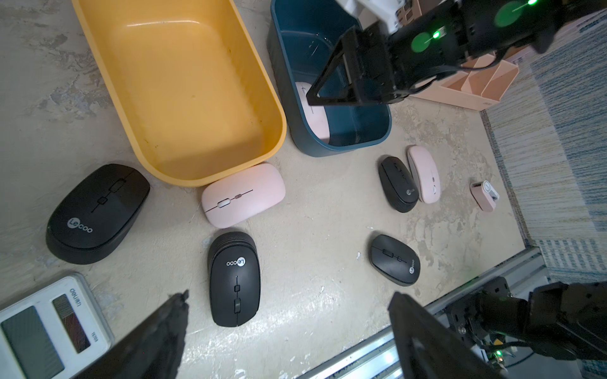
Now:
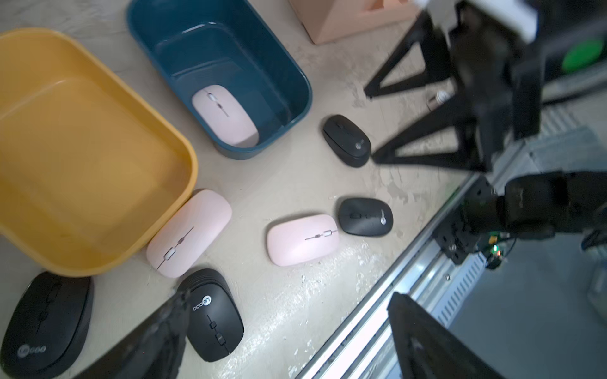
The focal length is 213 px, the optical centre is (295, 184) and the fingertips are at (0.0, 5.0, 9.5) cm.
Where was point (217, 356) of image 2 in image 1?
[224, 322]
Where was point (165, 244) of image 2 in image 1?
[223, 192]
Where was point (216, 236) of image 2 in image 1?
[264, 209]
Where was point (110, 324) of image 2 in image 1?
[144, 240]
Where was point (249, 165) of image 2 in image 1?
[310, 163]
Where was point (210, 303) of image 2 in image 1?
[243, 265]
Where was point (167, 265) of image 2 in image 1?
[216, 212]
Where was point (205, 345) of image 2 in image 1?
[221, 305]
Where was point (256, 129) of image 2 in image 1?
[329, 135]
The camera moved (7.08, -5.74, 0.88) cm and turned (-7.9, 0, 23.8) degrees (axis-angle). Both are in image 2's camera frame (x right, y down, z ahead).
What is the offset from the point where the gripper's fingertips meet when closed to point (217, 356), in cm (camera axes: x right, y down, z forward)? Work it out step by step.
Same point in image 1: (224, 322)
Lens distortion: small
Corrected for the turn = (224, 322) rotated by (7.9, 0, -23.8) degrees = (281, 299)
Disparity in x = 281 - 217 = 64 px
Pixels from centre = 281 - 295 = -14 px
Depth = (focal length * move right - pixels from centre * move ahead) / disparity = (213 * 7.08 - (-14) * 0.88) / 64 = (1508.04 - (-12.32)) / 64 = 1520.36 / 64 = 23.8 cm
Right of the camera ~ -8.7 cm
Down from the camera ~ 18.1 cm
From the fingertips = (right, down, depth) - fingertips = (-8.7, 18.1, 23.8) - (0.0, 5.0, 9.5) = (-8.7, 13.1, 14.3) cm
Between the fingers? no
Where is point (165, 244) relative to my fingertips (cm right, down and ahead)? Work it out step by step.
Same point in image 1: (223, 192)
Lens distortion: small
Corrected for the turn = (223, 192) rotated by (7.9, 0, -23.8) degrees = (227, 192)
Disparity in x = 227 - 165 = 62 px
Pixels from centre = 227 - 295 = -68 px
Depth = (focal length * move right - pixels from centre * move ahead) / disparity = (213 * 7.08 - (-68) * 0.88) / 62 = (1508.04 - (-59.84)) / 62 = 1567.88 / 62 = 25.3 cm
Right of the camera ~ -15.5 cm
Down from the camera ~ 6.7 cm
From the fingertips = (right, down, depth) - fingertips = (-15.5, 6.7, 25.3) - (0.0, 5.0, 9.5) = (-15.5, 1.7, 15.8) cm
Between the fingers? no
